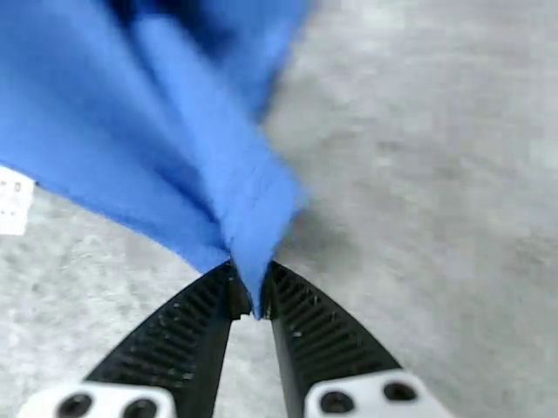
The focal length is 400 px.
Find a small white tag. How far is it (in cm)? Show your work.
Pixel: (16, 186)
Opposite edges: (17, 172), (17, 234)
Size in pixels = 234 - 172 = 62 px
Real size ≈ 2.5 cm
Distance = focal length × real size / size in pixels = 400 × 2.5 / 62 = 16.1 cm
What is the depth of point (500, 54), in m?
0.156
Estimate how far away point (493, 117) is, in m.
0.156
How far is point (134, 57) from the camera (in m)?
0.155
